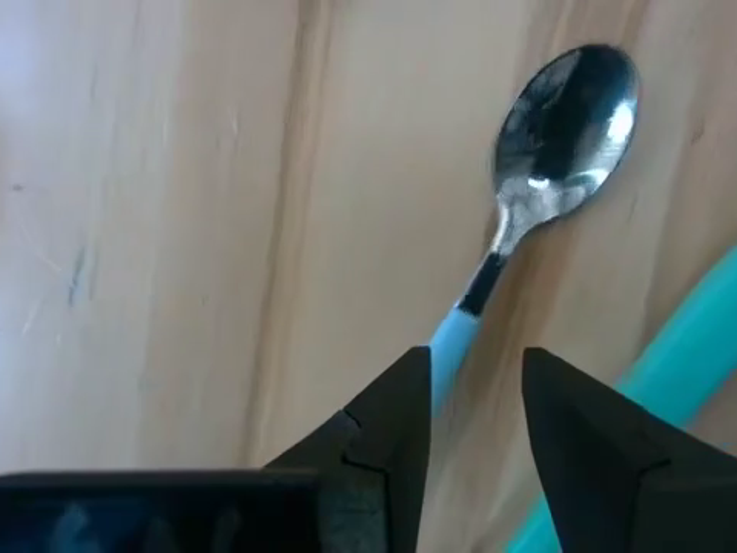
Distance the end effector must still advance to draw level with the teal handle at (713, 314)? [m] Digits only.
0.012
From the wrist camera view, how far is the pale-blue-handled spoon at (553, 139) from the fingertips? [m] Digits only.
0.057
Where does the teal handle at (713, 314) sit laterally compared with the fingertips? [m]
0.057 right
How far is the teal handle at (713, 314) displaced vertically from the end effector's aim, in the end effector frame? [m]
0.008 up
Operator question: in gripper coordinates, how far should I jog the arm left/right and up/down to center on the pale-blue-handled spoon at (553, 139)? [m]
0.019 right / 0.047 up
